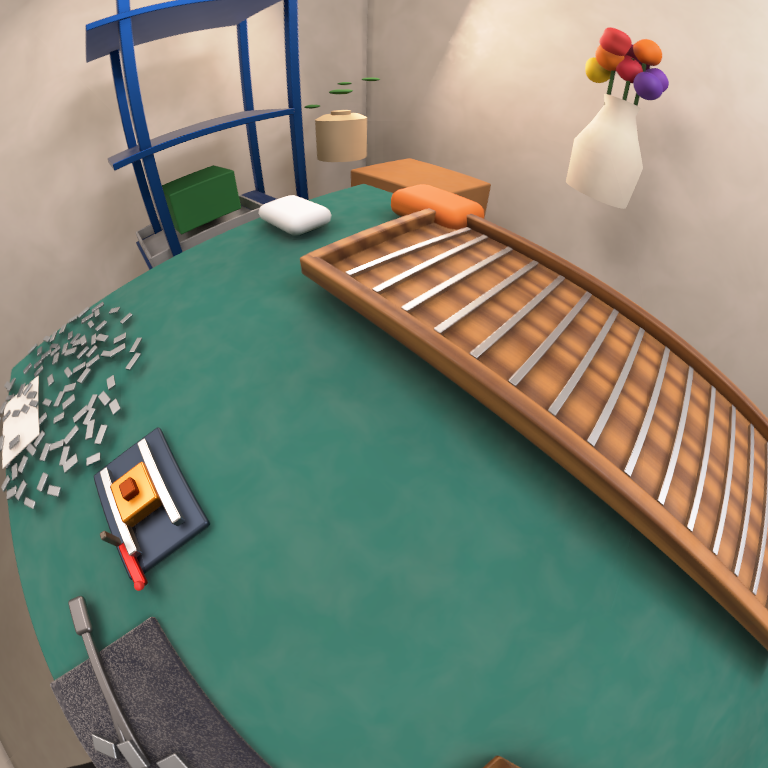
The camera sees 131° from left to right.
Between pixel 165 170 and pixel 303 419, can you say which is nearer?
pixel 303 419

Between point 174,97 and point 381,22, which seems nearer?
point 174,97

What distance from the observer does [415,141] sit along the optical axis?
5.827 ft

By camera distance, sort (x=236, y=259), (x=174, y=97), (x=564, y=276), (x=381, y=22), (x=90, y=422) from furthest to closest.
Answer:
(x=381, y=22) → (x=174, y=97) → (x=236, y=259) → (x=564, y=276) → (x=90, y=422)

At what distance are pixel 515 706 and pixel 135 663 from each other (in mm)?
333

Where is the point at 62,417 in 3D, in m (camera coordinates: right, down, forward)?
(-0.450, 0.047, 0.313)

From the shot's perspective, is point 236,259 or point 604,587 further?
point 236,259

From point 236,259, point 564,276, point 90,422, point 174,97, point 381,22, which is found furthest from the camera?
point 381,22

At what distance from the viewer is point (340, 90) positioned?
3.756 ft

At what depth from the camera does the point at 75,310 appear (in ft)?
4.26

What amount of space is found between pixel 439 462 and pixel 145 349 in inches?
17.21

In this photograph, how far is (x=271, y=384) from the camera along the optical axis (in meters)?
0.37

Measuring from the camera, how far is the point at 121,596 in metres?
0.21

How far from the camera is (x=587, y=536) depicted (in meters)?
0.27

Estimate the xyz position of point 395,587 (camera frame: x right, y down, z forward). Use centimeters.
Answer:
(1.0, 17.0, 24.5)

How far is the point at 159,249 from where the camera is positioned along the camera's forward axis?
1.10 meters

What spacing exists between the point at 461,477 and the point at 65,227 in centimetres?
203.9

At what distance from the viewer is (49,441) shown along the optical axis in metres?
0.30

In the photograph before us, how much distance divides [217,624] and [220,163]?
2.10 meters

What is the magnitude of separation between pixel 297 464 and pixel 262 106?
2.10m

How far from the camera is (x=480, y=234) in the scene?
558 mm

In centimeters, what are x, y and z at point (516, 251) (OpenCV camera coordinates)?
(23.3, -23.3, 52.6)

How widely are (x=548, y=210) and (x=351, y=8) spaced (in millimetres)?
1857
